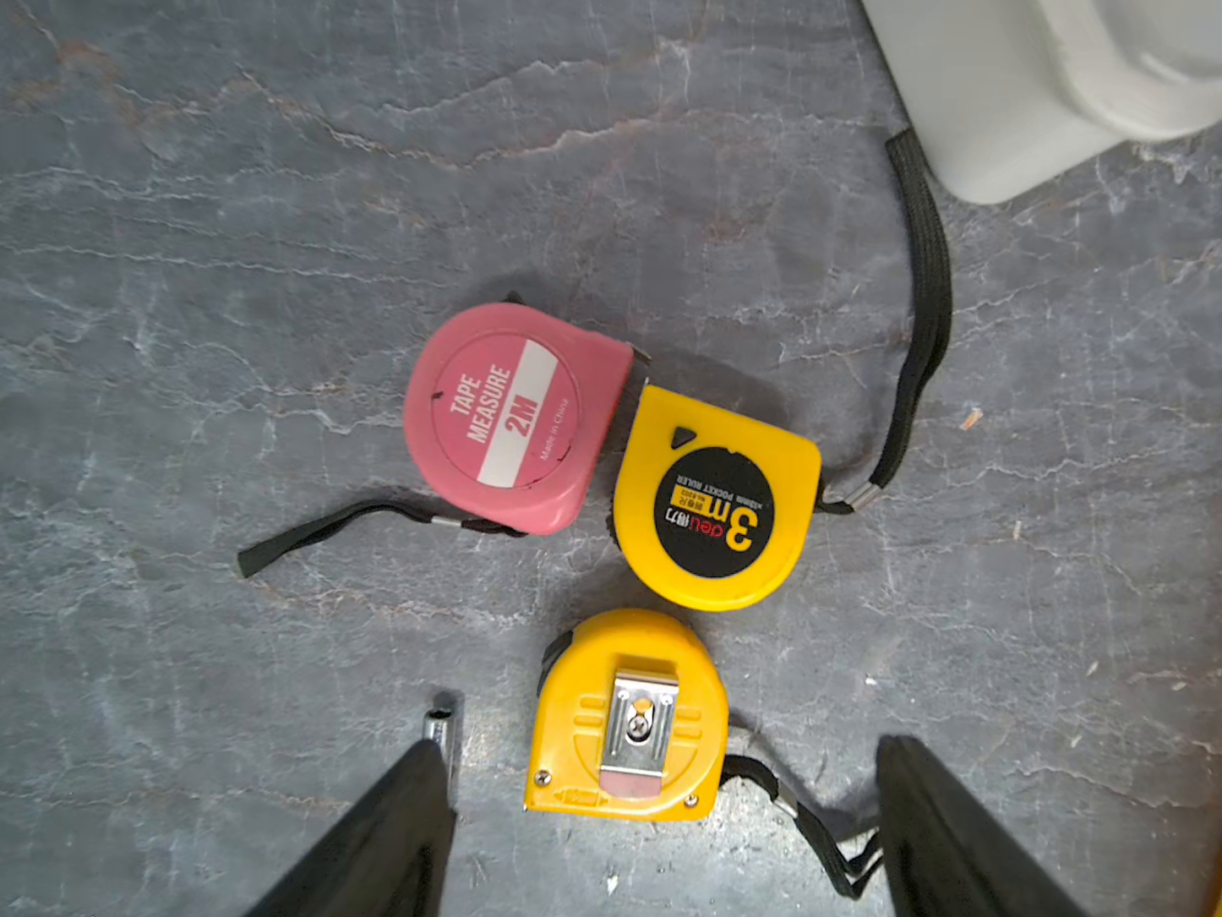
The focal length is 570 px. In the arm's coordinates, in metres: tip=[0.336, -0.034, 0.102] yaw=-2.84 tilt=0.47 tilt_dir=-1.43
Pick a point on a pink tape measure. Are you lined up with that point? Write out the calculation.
Pink tape measure: at (513, 421)
Spot straight below the gripper: (635, 637)
Error right in the picture ≈ -0.035 m
Error up in the picture ≈ 0.059 m
Picture right, in the arm's axes = (cos(yaw), sin(yaw)) = (cos(-2.84), sin(-2.84)) = (-0.955, -0.297)
Picture up, in the arm's axes = (-sin(yaw), cos(yaw)) = (0.297, -0.955)
Move = error right · picture right + error up · picture up = -0.035 · (-0.955, -0.297) + 0.059 · (0.297, -0.955) = (0.051, -0.046) m
Target = tip + move = (0.336, -0.034) + (0.051, -0.046) = (0.387, -0.080) m
Length of the move = √(0.051² + (-0.046)²) = 0.069 m
Lined up (within 0.02 m)? 0.069 ≥ 0.02, so no
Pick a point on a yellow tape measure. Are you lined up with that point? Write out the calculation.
Yellow tape measure: at (631, 719)
Spot straight below the gripper: (635, 637)
Error right in the picture ≈ -0.001 m
Error up in the picture ≈ -0.022 m
Picture right, in the arm's axes = (cos(yaw), sin(yaw)) = (cos(-2.84), sin(-2.84)) = (-0.955, -0.297)
Picture up, in the arm's axes = (-sin(yaw), cos(yaw)) = (0.297, -0.955)
Move = error right · picture right + error up · picture up = -0.001 · (-0.955, -0.297) + (-0.022) · (0.297, -0.955) = (-0.006, 0.021) m
Target = tip + move = (0.336, -0.034) + (-0.006, 0.021) = (0.330, -0.013) m
Length of the move = √((-0.006)² + 0.021²) = 0.022 m
Lined up (within 0.02 m)? 0.022 ≥ 0.02, so no
